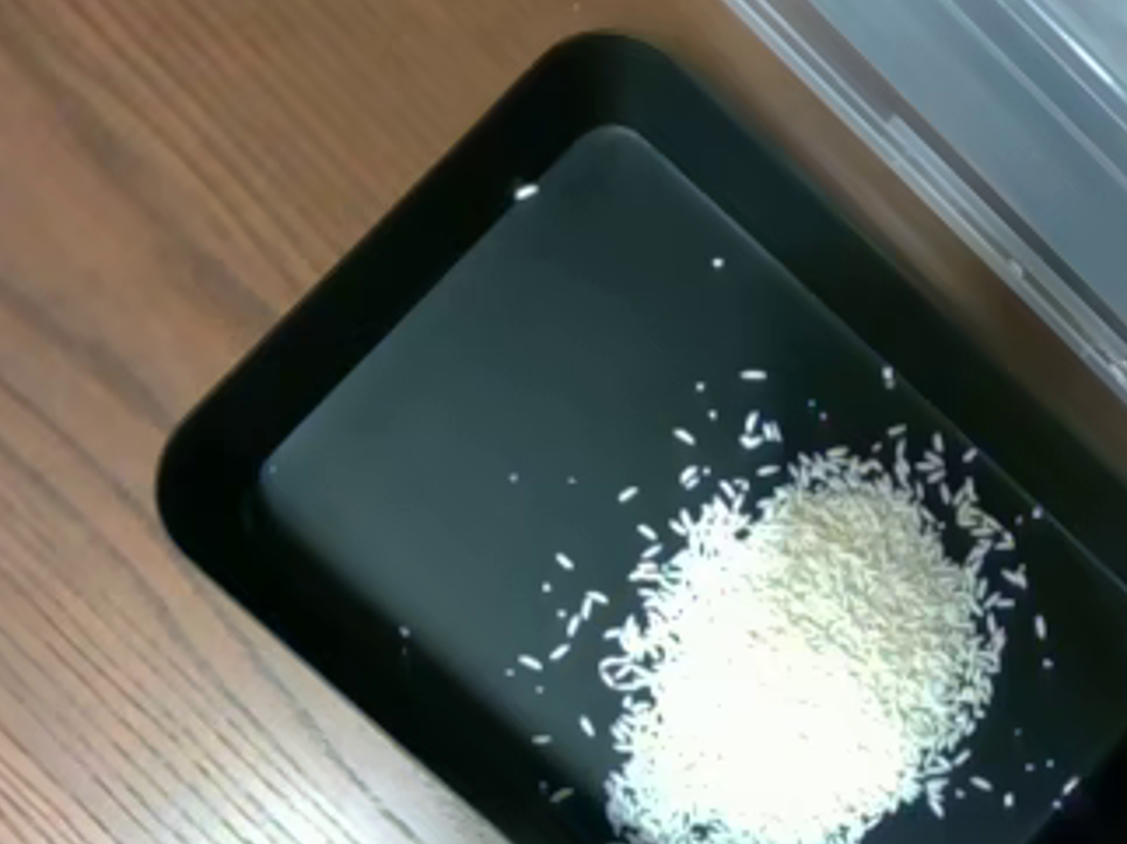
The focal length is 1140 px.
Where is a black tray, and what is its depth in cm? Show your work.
Location: (614, 260)
Endpoints: (501, 828), (946, 324)
Span in the image = √((946 − 501)² + (828 − 324)²) = 672 px
Physical span ≈ 20.2 cm
Depth = focal length × physical span / span in the image = 1140 × 20.2 / 672 = 34.3 cm
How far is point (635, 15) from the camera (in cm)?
35.4
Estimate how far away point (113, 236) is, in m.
0.34
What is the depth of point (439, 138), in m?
0.35
